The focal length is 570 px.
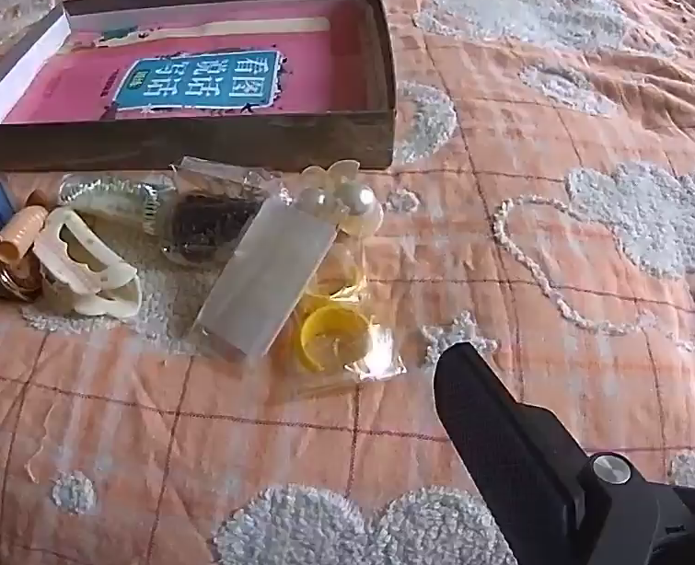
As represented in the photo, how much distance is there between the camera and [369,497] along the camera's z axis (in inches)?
8.92

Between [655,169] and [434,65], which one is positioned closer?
[655,169]

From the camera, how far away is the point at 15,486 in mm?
219

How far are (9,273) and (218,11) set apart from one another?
0.330 m

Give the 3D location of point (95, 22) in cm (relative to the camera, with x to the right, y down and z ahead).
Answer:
(-23.7, -25.0, 46.4)

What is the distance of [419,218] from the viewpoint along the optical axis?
31.4 centimetres

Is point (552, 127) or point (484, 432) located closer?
point (484, 432)

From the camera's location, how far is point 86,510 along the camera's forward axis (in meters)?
0.218

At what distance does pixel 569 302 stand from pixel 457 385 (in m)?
0.189

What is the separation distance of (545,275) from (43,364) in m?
0.256

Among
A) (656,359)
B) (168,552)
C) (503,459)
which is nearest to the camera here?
(503,459)

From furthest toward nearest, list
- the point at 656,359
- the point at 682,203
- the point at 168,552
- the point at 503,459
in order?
the point at 682,203 > the point at 656,359 > the point at 168,552 > the point at 503,459

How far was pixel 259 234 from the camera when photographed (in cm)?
26.6

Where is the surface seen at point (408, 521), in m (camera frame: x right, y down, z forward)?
(0.030, 0.100, 0.223)

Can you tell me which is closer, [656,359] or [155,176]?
[656,359]

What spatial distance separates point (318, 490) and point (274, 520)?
21 millimetres

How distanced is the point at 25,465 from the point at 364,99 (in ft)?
1.028

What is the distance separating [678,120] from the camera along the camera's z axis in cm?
37.6

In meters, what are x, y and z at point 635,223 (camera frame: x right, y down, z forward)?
(0.178, -0.028, 0.312)

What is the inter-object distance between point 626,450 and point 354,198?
186mm

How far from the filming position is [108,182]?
29.8cm

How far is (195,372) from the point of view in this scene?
0.253m

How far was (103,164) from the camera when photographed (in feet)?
1.079
